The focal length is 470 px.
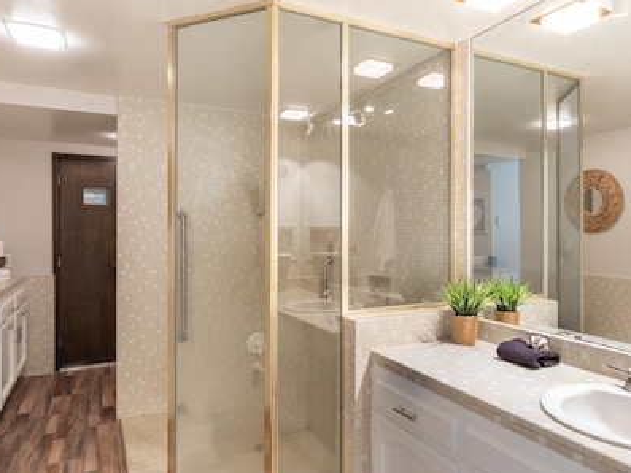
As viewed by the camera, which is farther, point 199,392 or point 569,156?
point 199,392

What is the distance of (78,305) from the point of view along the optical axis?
4648 millimetres

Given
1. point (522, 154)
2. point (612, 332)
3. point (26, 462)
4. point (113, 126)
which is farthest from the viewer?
point (113, 126)

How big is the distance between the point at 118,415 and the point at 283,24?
291 centimetres

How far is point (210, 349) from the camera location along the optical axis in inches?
88.0

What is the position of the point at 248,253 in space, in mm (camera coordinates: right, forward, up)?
(-297, 2125, -73)

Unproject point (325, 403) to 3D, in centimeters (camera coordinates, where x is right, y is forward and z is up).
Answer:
(5, 216, -76)

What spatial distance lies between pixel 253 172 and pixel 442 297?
1130mm

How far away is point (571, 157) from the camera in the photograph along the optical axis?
6.02ft

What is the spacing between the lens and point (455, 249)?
7.88 ft

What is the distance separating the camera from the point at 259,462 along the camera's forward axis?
6.86 feet

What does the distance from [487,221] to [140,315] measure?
256 cm

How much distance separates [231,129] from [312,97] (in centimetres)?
40

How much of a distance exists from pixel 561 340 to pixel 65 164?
453 cm

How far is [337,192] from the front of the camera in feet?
7.10

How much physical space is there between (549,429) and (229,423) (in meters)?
1.45

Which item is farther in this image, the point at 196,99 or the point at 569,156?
the point at 196,99

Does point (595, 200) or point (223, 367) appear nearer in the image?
point (595, 200)

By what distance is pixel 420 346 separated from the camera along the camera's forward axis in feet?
6.96

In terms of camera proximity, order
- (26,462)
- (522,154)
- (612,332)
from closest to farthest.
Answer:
(612,332) → (522,154) → (26,462)

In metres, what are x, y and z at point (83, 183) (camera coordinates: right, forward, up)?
(-2.27, 4.68, 0.53)

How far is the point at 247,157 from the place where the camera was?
2.10m

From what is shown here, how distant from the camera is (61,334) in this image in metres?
4.58
